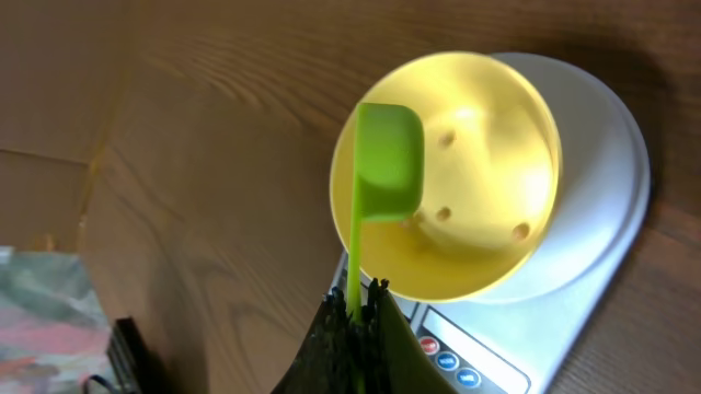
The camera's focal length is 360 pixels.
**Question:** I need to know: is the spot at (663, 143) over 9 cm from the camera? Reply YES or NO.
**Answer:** YES.

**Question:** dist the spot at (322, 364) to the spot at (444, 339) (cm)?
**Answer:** Roughly 17.7 cm.

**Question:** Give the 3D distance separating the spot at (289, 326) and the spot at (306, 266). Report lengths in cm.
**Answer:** Roughly 6.0 cm.

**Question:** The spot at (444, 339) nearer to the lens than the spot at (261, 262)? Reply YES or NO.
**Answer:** YES.

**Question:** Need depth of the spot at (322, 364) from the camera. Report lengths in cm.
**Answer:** Roughly 6.4 cm.

